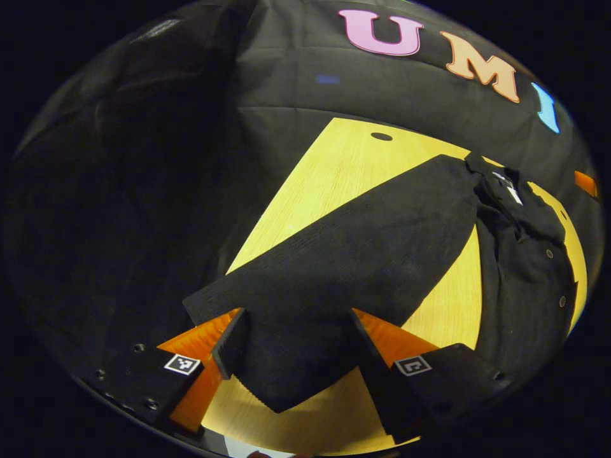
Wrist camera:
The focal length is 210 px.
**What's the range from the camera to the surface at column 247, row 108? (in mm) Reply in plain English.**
In camera coordinates, the surface at column 247, row 108 has a depth of 667 mm.

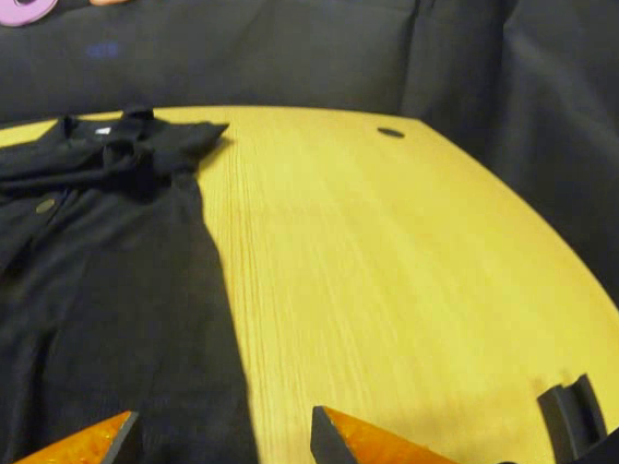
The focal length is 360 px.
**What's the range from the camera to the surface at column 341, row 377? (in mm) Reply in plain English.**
In camera coordinates, the surface at column 341, row 377 has a depth of 207 mm.

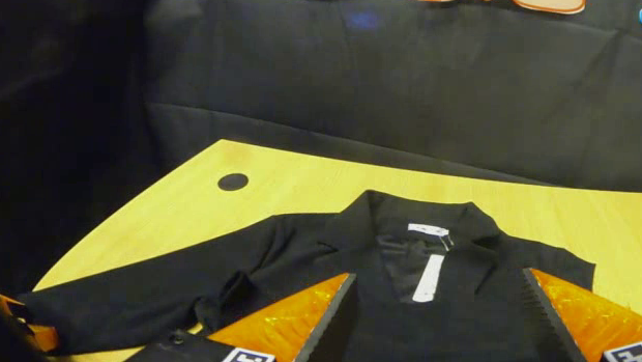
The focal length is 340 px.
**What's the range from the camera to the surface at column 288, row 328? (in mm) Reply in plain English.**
In camera coordinates, the surface at column 288, row 328 has a depth of 109 mm.

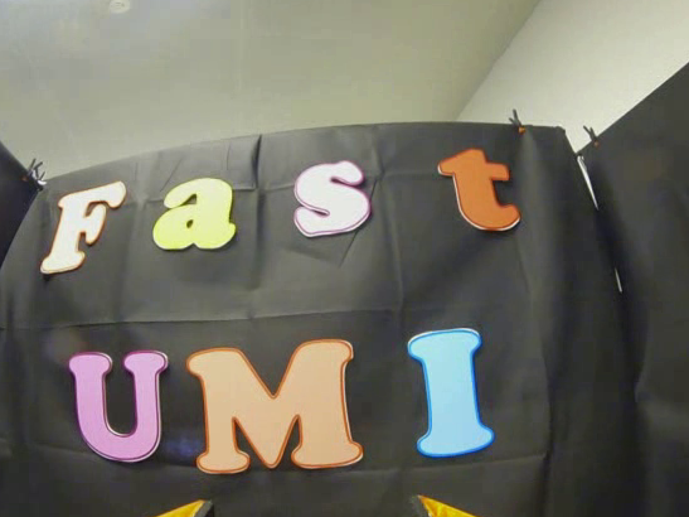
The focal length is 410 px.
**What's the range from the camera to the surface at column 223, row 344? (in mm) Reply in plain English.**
In camera coordinates, the surface at column 223, row 344 has a depth of 881 mm.

